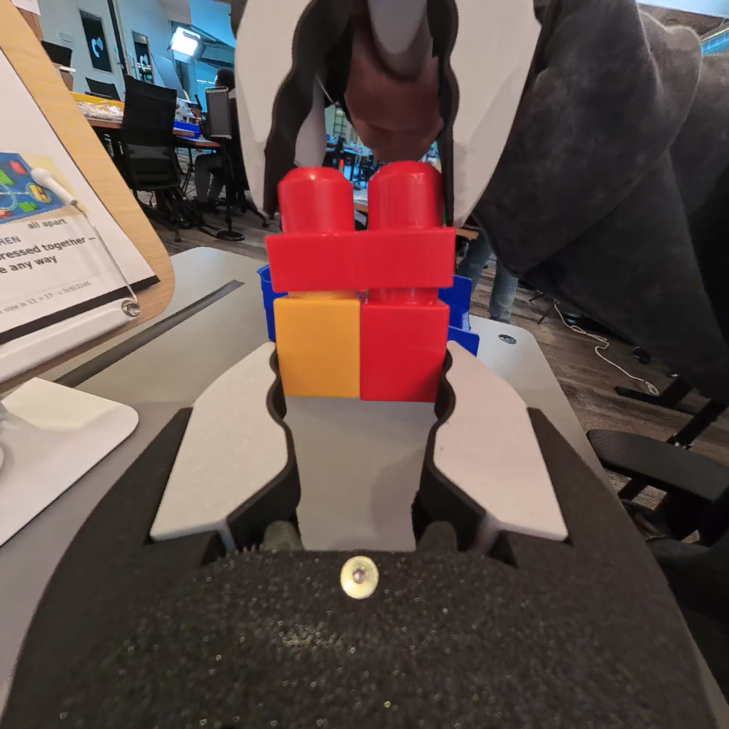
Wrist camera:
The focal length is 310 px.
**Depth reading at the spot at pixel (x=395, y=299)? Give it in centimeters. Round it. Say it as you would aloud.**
eleven centimetres

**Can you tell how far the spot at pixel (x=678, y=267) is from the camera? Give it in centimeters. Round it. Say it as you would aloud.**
twenty centimetres

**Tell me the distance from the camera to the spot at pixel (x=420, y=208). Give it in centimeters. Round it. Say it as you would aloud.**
ten centimetres

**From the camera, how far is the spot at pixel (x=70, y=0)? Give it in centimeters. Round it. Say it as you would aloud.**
four hundred fifty-three centimetres

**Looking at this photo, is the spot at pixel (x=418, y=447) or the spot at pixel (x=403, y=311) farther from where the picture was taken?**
the spot at pixel (x=418, y=447)

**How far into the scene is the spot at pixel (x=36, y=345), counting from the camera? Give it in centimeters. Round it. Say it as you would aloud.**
sixteen centimetres

